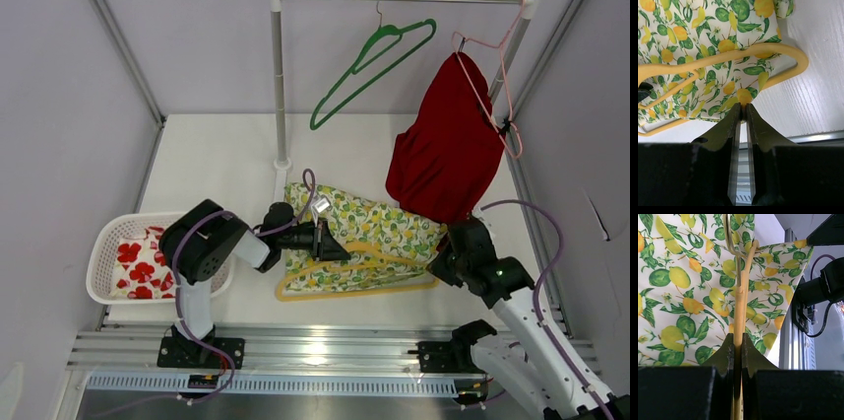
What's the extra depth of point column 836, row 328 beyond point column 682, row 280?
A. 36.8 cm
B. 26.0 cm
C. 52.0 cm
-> C
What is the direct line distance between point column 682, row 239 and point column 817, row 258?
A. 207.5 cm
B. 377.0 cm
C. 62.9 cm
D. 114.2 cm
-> C
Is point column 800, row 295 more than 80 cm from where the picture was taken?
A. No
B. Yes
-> A
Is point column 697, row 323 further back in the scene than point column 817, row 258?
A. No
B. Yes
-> A
